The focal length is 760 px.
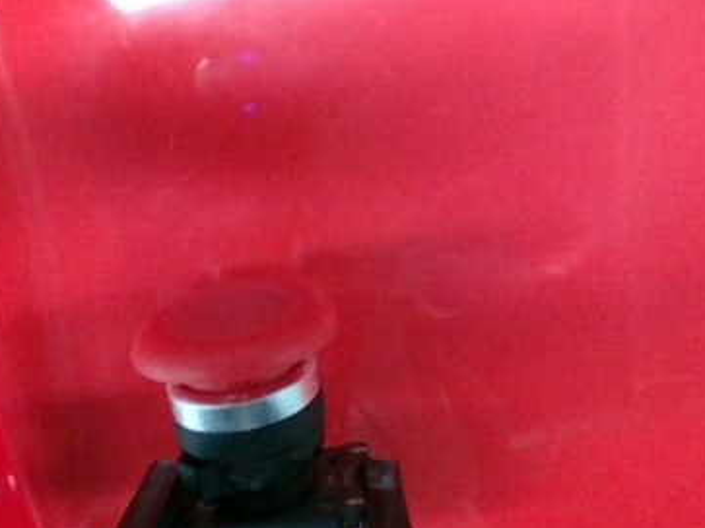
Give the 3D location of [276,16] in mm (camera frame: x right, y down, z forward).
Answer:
(-17, -54, 160)

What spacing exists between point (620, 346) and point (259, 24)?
11.9 cm

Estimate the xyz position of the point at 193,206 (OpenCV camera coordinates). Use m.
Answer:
(-0.037, -0.013, 0.171)

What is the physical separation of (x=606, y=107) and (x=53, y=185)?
0.13 metres

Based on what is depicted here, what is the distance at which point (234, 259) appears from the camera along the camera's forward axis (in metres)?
0.18

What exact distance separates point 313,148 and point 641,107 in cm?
7.7

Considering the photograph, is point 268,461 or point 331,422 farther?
point 331,422

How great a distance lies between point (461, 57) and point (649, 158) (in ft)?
0.17

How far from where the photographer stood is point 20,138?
16.1 cm

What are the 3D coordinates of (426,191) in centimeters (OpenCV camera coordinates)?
(1.7, -1.7, 17.6)

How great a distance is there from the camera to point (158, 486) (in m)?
0.15

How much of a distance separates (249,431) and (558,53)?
0.11 m

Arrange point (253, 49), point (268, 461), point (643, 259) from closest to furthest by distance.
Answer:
1. point (268, 461)
2. point (253, 49)
3. point (643, 259)

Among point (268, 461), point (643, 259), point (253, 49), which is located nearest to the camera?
point (268, 461)

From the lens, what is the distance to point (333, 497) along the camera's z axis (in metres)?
0.15

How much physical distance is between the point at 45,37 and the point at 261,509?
10.7cm

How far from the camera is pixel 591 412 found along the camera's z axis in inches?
7.83

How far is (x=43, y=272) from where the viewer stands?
6.74 inches

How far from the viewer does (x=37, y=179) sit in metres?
0.17

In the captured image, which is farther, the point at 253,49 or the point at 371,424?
the point at 371,424

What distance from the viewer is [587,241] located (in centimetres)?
18.5

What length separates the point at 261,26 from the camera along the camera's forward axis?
0.527ft

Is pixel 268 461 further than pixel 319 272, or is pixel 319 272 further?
pixel 319 272
